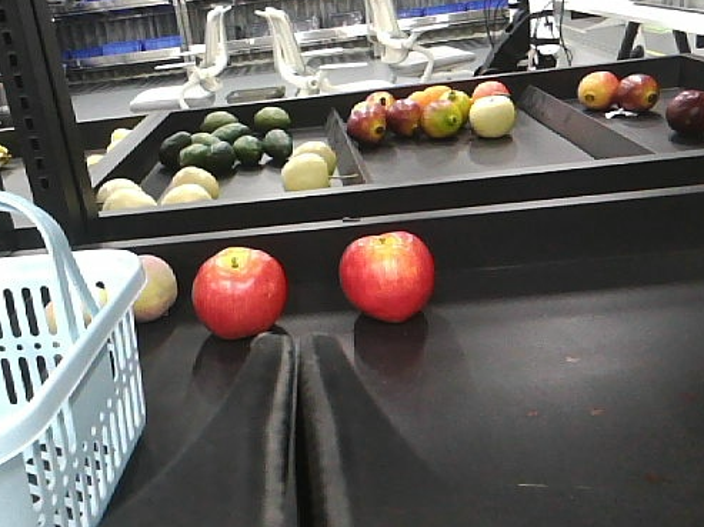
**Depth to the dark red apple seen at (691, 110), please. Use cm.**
115.2 centimeters

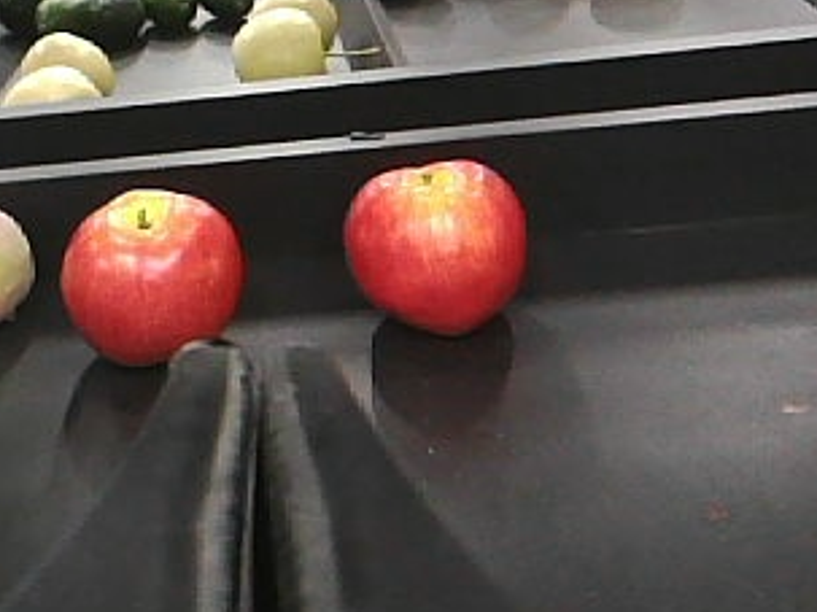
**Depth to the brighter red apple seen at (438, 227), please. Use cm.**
68.1 centimeters

